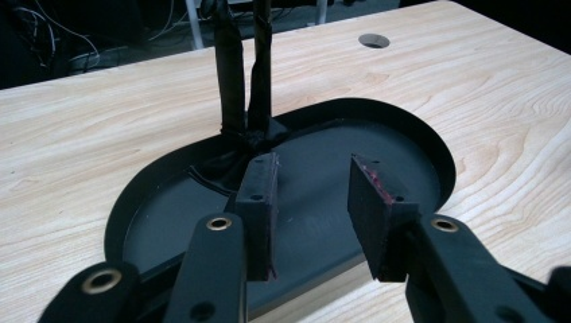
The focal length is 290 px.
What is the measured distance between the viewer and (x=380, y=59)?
0.425m

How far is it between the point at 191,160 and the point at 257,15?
0.470 ft

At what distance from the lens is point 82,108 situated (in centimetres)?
33.9

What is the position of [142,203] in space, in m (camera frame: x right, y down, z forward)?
(-0.124, 0.038, 0.254)

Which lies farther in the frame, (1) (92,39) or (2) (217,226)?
(1) (92,39)

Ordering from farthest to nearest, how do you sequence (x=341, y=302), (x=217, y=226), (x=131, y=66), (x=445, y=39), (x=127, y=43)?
(x=127, y=43), (x=445, y=39), (x=131, y=66), (x=341, y=302), (x=217, y=226)

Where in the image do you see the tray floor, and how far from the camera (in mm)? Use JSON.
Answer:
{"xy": [323, 222], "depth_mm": 247}

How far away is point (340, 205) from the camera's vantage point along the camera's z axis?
0.260m

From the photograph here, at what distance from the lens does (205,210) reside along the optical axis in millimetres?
252

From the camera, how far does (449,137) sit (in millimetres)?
320

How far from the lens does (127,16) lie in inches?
49.66

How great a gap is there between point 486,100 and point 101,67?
1.642 m

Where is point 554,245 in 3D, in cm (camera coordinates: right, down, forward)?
(22.3, 7.0, 23.9)

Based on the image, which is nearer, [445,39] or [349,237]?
[349,237]

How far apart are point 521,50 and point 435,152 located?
325 millimetres

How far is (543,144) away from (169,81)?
44.7 cm

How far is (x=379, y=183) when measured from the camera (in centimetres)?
8.4

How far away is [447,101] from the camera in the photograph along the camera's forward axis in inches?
14.33
